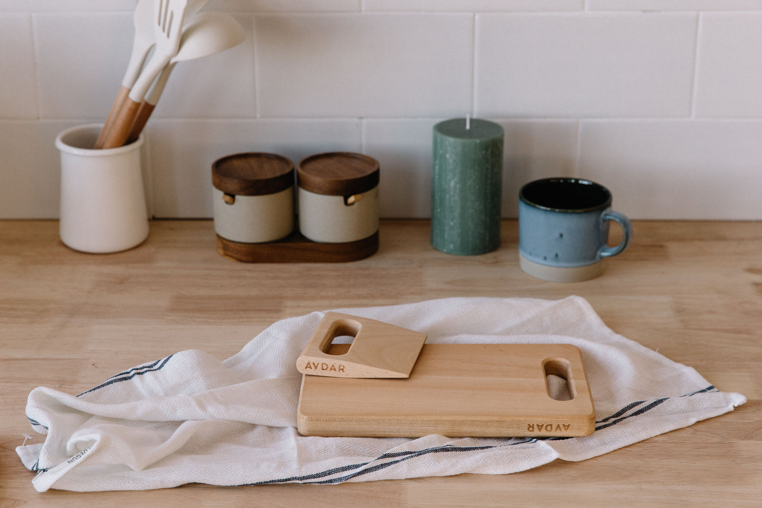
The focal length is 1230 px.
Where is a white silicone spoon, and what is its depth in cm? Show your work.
Pixel: (191, 49)
Edge pixels: (127, 142), (228, 15)
Apparent size = sqrt((228 - 127)^2 + (142 - 15)^2) = 162 px
Physical size ≈ 15.5 cm
Distance = focal length * physical size / apparent size = 1230 * 15.5 / 162 = 117.7 cm
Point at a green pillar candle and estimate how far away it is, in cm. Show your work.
Pixel: (466, 185)
Edge pixels: (463, 254), (468, 118)
Apparent size = sqrt((468 - 463)^2 + (254 - 118)^2) = 136 px
Physical size ≈ 13.7 cm
Distance = focal length * physical size / apparent size = 1230 * 13.7 / 136 = 123.9 cm
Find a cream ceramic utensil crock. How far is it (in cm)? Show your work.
Pixel: (100, 193)
Edge pixels: (86, 125), (114, 251)
Apparent size = sqrt((114 - 86)^2 + (251 - 125)^2) = 129 px
Physical size ≈ 13.1 cm
Distance = focal length * physical size / apparent size = 1230 * 13.1 / 129 = 124.9 cm
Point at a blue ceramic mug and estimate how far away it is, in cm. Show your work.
Pixel: (567, 229)
Edge pixels: (519, 216), (628, 244)
Apparent size = sqrt((628 - 519)^2 + (244 - 216)^2) = 113 px
Physical size ≈ 11.1 cm
Distance = focal length * physical size / apparent size = 1230 * 11.1 / 113 = 120.8 cm
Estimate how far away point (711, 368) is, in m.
1.07
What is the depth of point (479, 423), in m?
0.98
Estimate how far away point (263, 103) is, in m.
1.29
